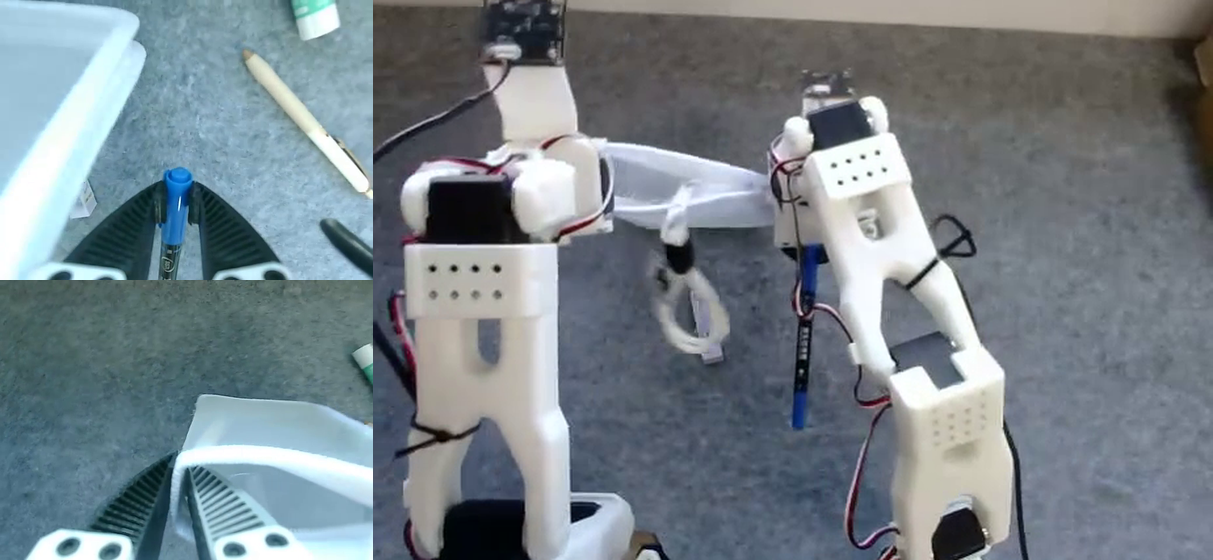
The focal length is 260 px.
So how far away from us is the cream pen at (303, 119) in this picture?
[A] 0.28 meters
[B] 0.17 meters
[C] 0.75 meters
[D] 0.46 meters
B
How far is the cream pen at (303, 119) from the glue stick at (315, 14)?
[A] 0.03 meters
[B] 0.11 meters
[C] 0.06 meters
C
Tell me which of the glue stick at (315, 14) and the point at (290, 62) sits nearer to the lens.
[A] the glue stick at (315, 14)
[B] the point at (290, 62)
A
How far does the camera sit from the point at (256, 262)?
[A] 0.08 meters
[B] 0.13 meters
A
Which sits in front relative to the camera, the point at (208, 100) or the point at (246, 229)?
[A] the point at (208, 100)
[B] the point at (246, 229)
B
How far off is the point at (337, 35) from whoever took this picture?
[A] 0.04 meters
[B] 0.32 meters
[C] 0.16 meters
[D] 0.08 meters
C
